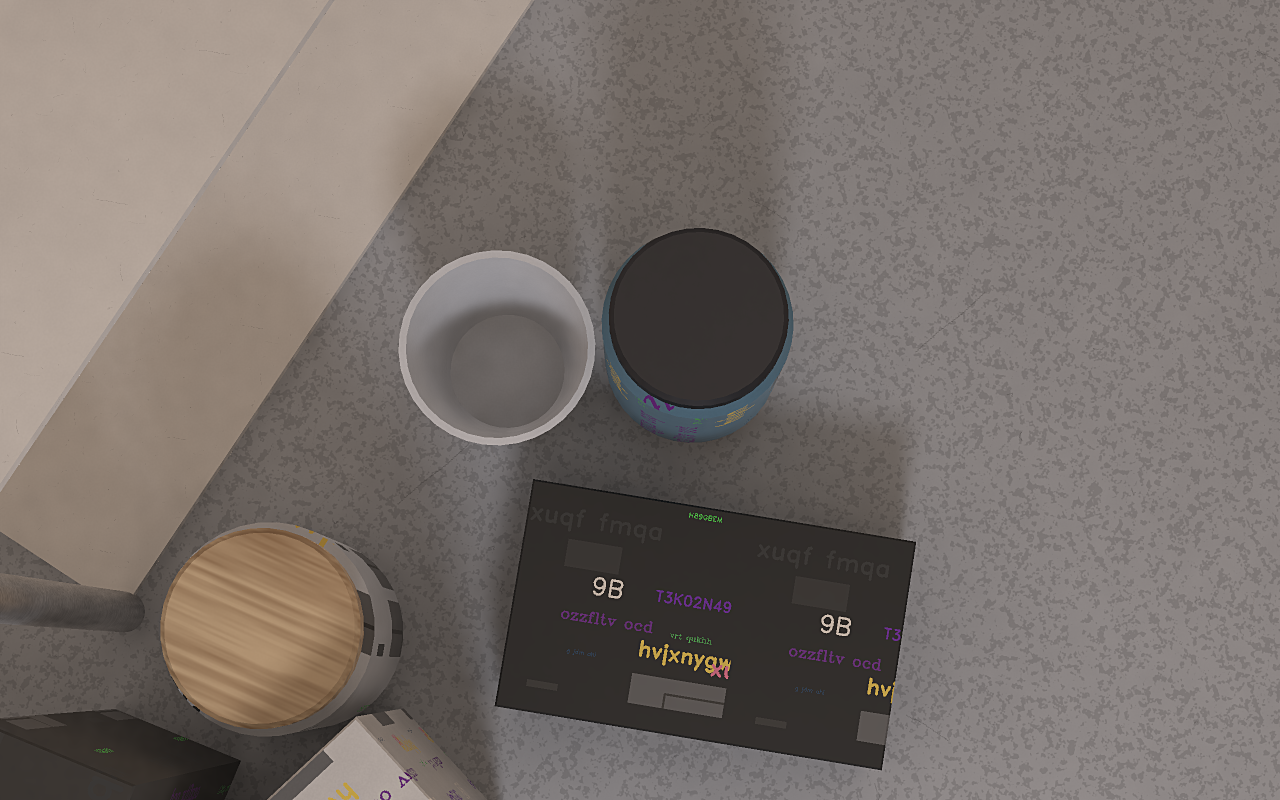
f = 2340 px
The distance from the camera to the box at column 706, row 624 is 97.1 centimetres.
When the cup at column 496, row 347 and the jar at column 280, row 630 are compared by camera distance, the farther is the cup.
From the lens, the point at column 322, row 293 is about 103.8 centimetres away.
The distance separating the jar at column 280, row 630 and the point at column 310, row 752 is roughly 14.7 centimetres.
